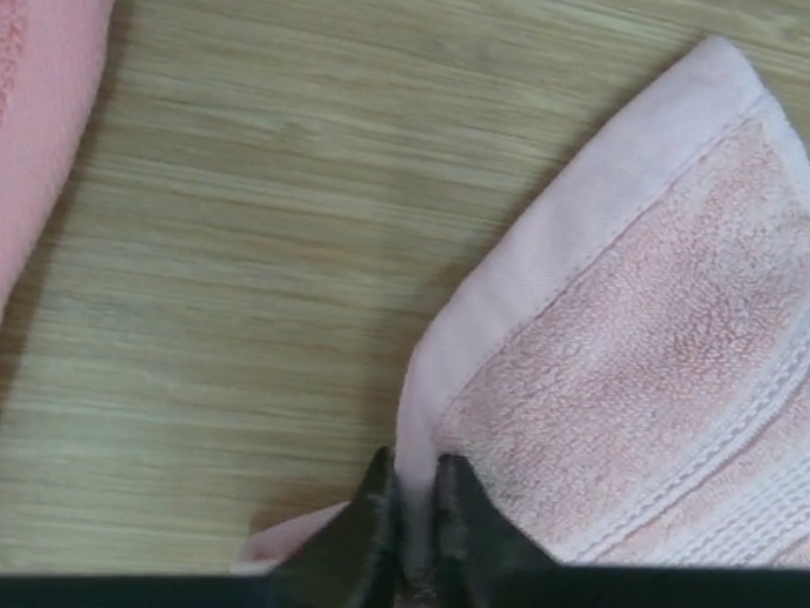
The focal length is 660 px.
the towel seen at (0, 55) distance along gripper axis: 31mm
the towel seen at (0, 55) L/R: left
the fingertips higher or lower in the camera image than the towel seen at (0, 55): lower
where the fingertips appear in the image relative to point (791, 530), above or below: above
